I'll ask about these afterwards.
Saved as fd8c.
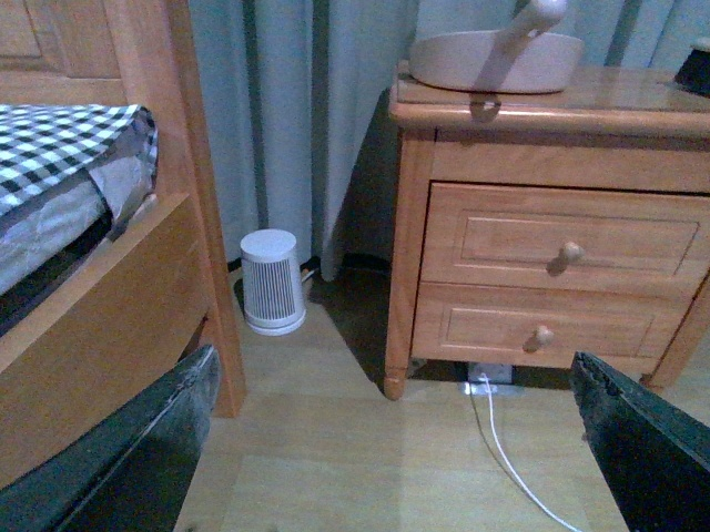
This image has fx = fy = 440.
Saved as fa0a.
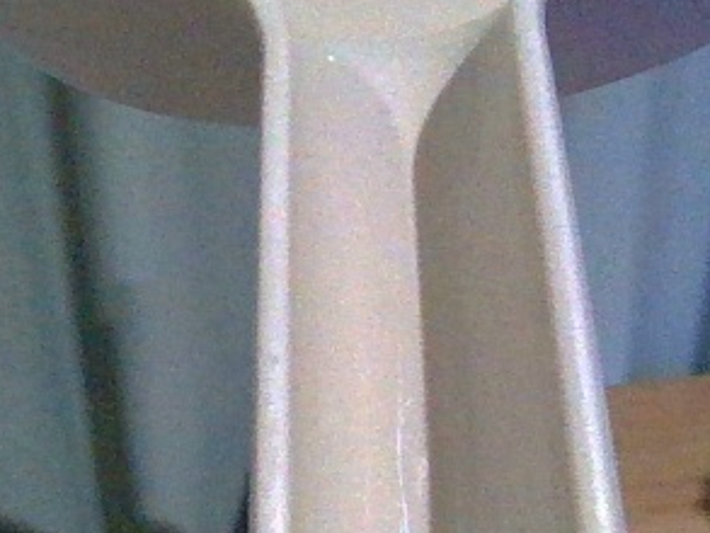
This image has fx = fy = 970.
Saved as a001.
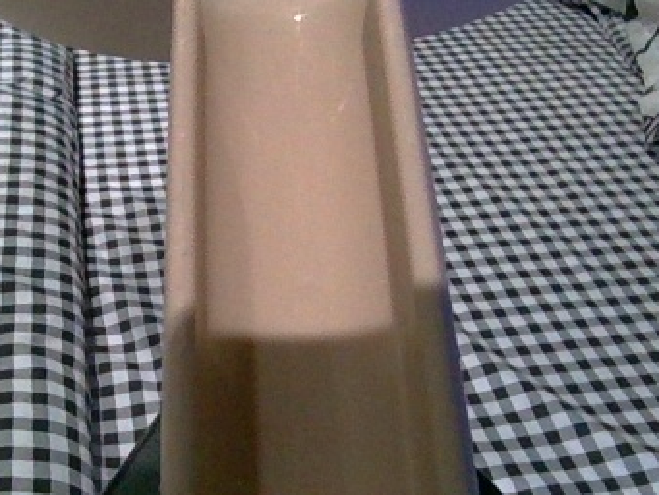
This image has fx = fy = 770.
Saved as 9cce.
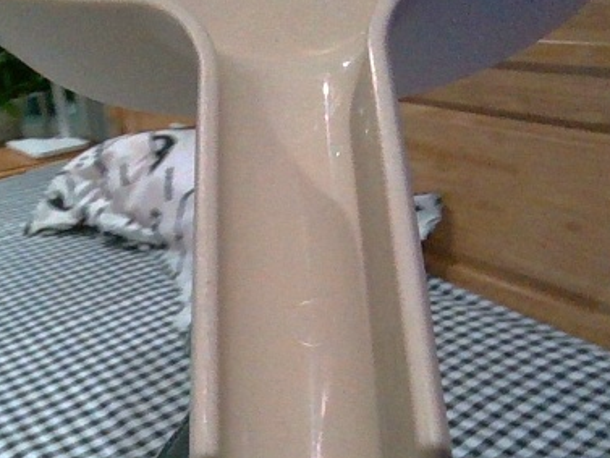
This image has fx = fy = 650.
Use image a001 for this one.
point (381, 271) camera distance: 95mm
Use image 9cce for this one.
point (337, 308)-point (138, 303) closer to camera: point (337, 308)
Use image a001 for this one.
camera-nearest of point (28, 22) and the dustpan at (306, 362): the dustpan at (306, 362)
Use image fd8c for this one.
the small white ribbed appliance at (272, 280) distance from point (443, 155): 468mm
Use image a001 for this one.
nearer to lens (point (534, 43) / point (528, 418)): point (528, 418)
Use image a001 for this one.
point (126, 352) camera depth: 574mm
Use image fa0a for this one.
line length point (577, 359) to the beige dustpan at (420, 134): 47mm
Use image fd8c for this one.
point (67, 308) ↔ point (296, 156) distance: 629mm
